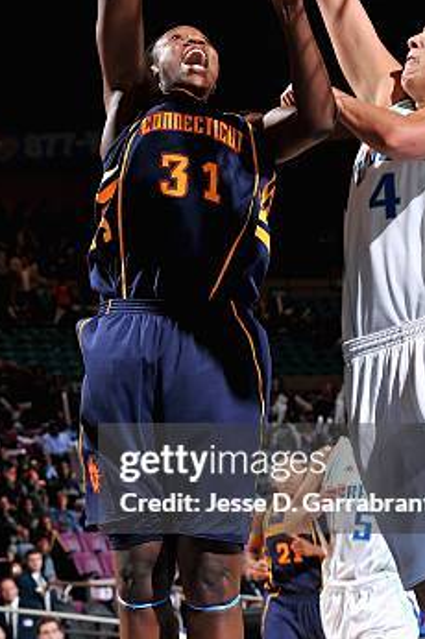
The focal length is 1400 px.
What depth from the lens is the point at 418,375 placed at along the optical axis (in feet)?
13.7

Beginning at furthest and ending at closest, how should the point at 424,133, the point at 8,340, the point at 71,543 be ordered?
the point at 8,340 > the point at 71,543 > the point at 424,133

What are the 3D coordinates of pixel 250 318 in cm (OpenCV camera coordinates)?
(12, 0, 442)

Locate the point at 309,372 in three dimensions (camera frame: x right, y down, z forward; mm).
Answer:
(1658, 899, 24029)

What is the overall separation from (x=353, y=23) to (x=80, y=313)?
19608 millimetres

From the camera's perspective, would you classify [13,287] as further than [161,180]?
Yes

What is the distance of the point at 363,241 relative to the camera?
445 centimetres

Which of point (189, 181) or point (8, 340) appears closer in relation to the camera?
point (189, 181)

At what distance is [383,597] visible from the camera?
7347 mm

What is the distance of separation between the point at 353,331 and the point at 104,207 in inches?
34.7

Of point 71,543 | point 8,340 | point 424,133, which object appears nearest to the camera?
point 424,133

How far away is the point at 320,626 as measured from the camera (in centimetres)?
946

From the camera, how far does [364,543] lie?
7595 mm

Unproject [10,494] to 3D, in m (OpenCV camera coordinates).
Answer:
(-2.30, 1.98, 15.90)

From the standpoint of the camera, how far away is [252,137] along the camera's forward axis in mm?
4465

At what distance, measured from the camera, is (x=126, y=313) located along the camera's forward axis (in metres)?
4.27

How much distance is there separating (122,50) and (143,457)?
4.26ft

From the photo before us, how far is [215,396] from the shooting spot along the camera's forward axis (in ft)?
13.7

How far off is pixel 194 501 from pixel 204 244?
2.54 feet

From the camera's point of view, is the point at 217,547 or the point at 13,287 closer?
the point at 217,547

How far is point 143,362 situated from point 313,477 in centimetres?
505

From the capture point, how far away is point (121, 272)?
4341mm

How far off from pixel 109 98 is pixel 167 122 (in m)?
0.28
